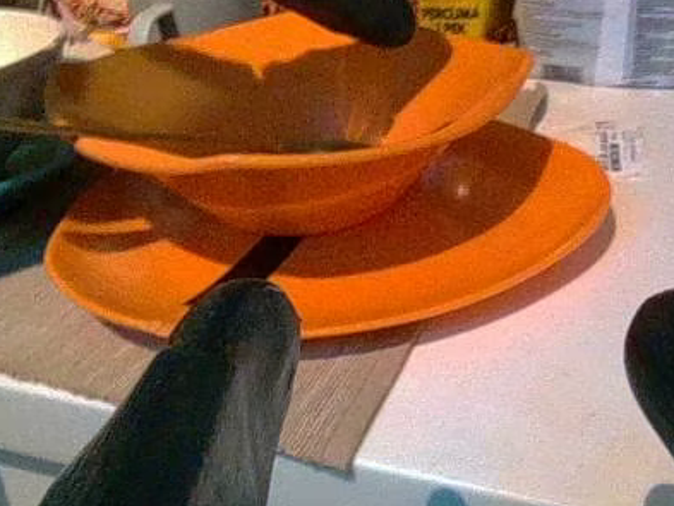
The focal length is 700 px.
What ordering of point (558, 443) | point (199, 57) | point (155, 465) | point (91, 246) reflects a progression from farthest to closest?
1. point (199, 57)
2. point (91, 246)
3. point (558, 443)
4. point (155, 465)

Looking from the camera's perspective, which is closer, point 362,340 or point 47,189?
point 362,340

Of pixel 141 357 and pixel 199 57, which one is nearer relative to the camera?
pixel 141 357

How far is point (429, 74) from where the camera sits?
313mm

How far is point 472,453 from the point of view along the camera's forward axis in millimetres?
191

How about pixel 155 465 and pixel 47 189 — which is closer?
pixel 155 465

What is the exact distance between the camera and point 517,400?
205 millimetres

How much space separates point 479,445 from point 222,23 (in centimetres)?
29.2

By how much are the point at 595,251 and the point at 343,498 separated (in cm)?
13.5

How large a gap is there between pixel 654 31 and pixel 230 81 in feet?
0.823

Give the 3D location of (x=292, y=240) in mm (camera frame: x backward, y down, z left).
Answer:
(-280, -5, 17)

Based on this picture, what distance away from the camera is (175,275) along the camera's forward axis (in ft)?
0.890

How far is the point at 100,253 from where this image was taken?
0.282m

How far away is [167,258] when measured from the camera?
0.923 feet

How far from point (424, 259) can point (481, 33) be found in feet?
0.840

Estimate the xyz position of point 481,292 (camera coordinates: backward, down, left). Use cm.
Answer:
(-22.6, 1.3, -4.8)

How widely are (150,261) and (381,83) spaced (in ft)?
0.446

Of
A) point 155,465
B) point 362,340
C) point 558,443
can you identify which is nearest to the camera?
point 155,465

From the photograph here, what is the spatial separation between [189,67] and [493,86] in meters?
0.149

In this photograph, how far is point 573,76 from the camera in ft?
1.400

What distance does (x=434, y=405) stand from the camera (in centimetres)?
20.7

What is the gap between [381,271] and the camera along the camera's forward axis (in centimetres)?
25.7

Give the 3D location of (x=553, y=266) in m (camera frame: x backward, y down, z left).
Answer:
(-0.255, 0.005, -0.081)
